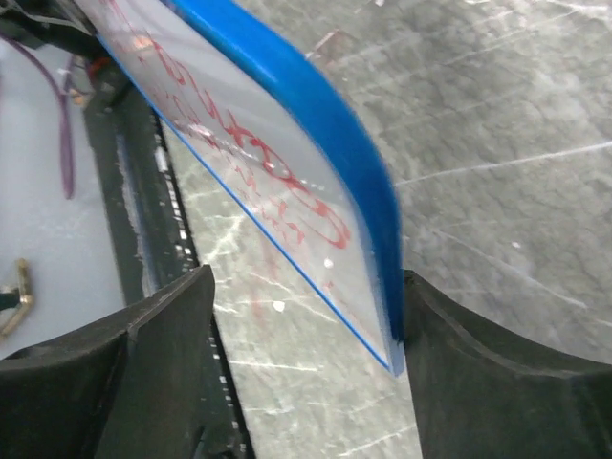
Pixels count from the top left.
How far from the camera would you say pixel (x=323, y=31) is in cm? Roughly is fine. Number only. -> 33
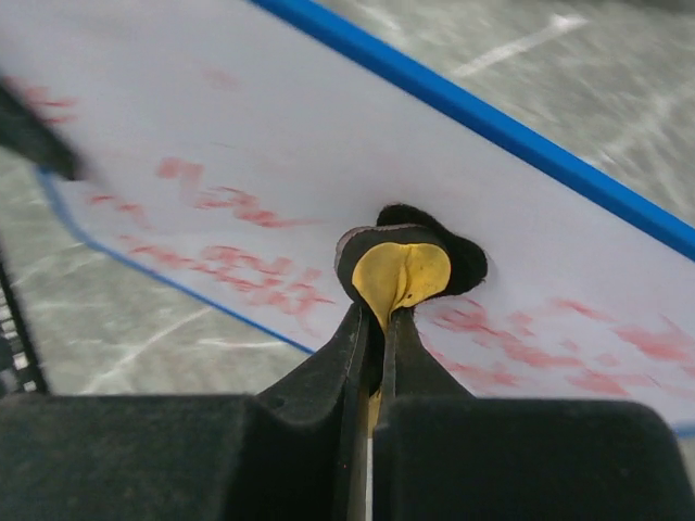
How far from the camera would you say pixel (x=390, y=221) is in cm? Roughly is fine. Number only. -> 16
